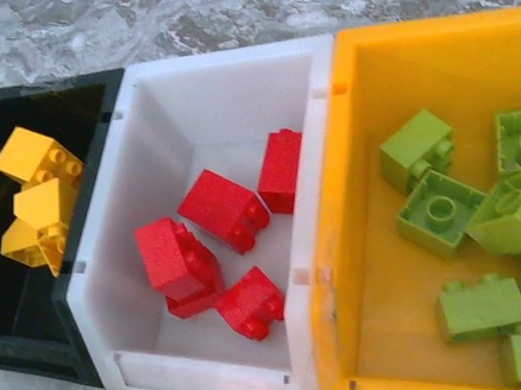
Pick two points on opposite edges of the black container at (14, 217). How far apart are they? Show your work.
True size ≈ 18.2 cm
Endpoints: (4, 370), (23, 85)
Size in the image = sqrt((23 - 4)^2 + (370 - 85)^2) = 286 px
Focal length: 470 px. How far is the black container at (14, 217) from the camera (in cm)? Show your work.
Depth = focal length * true size / size in the image = 470 * 18.2 / 286 = 29.9 cm
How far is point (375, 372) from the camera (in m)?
0.235
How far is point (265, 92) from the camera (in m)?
0.252
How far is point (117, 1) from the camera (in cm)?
42.2
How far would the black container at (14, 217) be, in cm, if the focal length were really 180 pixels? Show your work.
Depth = focal length * true size / size in the image = 180 * 18.2 / 286 = 11.5 cm
